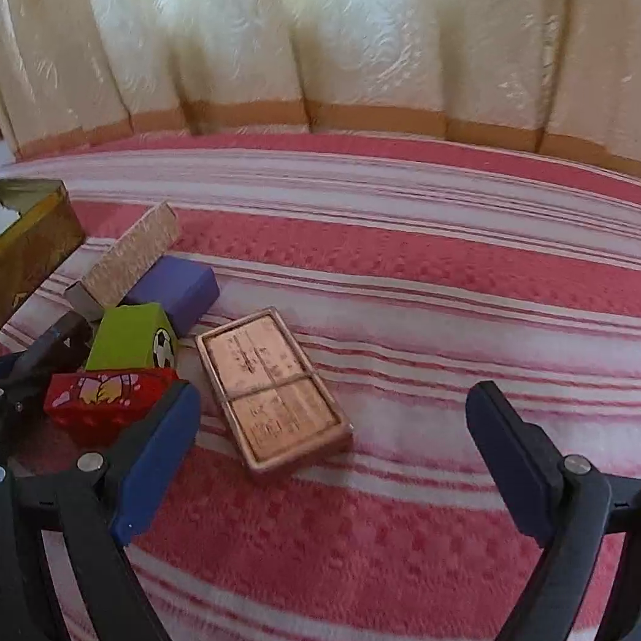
**Could you estimate how far the copper case near (x=270, y=387) is from the camera? Report lengths in inches. Roughly is fine. Spell it out.**
Six inches

**narrower than 0.85 inches, the copper case near (x=270, y=387)?**
Nope

**What's the camera depth reading for the red block near (x=108, y=397)? Report lengths in inches. Roughly is fine. Spell it out.**
Five inches

